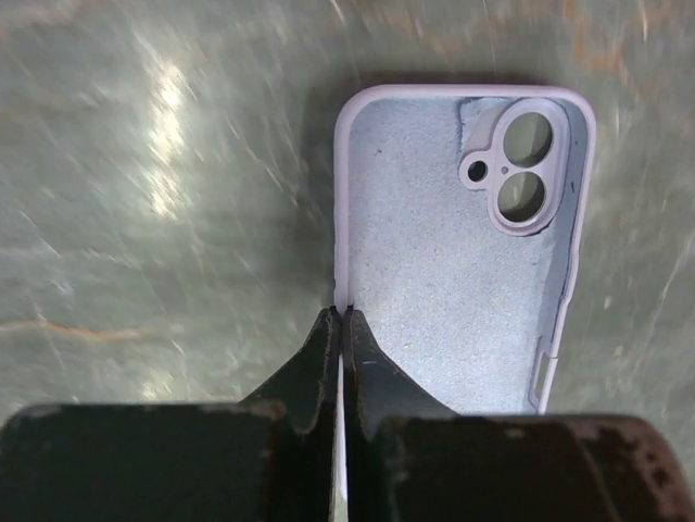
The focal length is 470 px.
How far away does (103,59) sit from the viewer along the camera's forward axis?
12.2 cm

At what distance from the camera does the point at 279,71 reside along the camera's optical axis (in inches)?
5.06

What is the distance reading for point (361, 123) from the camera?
0.136 metres

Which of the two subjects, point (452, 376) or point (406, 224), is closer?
point (406, 224)

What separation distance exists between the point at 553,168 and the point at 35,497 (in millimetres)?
153

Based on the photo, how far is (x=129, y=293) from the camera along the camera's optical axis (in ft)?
0.497

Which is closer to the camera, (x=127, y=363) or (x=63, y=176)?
(x=63, y=176)

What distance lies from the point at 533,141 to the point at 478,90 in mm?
27

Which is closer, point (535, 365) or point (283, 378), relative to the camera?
point (283, 378)

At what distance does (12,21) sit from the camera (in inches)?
4.56

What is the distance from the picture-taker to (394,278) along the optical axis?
15.6 cm

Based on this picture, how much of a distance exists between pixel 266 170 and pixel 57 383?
0.351 ft

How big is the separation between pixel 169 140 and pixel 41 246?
0.052 metres

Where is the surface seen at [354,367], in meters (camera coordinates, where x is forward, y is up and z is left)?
(0.096, -0.022, -0.001)

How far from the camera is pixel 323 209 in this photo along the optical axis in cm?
14.7

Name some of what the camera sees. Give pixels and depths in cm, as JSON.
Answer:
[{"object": "lilac phone case", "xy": [462, 250], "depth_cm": 15.5}]

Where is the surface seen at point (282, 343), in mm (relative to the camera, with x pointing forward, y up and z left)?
(167, -29, 23)

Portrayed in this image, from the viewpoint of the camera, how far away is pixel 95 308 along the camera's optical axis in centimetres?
15.2
